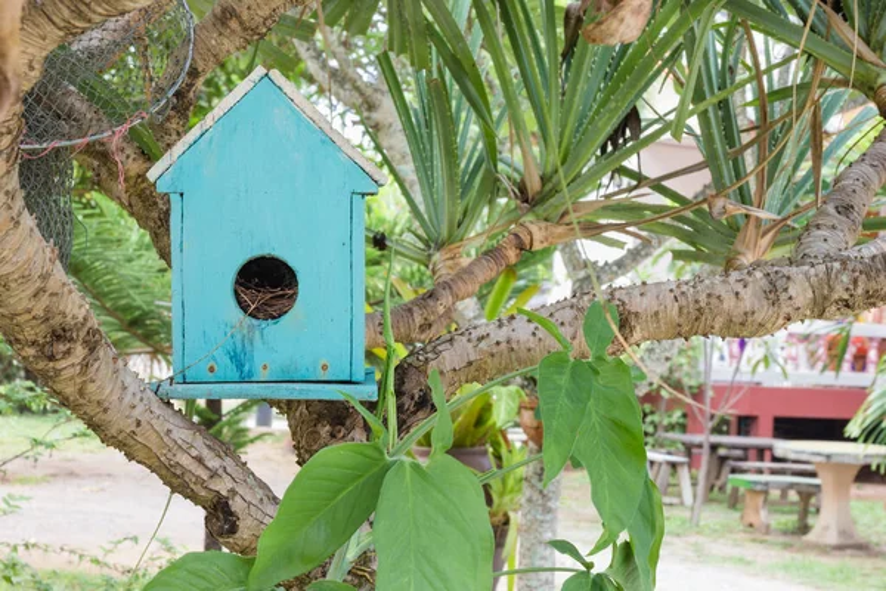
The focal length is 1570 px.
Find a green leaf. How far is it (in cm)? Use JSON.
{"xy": [613, 445], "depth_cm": 97.6}
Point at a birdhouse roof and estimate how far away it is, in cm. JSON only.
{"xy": [293, 99], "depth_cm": 131.6}
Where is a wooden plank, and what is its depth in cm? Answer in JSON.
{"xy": [269, 390], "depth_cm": 125.7}
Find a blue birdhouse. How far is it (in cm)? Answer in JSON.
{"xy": [266, 251], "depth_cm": 132.3}
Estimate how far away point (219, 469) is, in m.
1.24
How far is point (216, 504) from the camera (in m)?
1.25
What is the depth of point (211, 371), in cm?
130.0
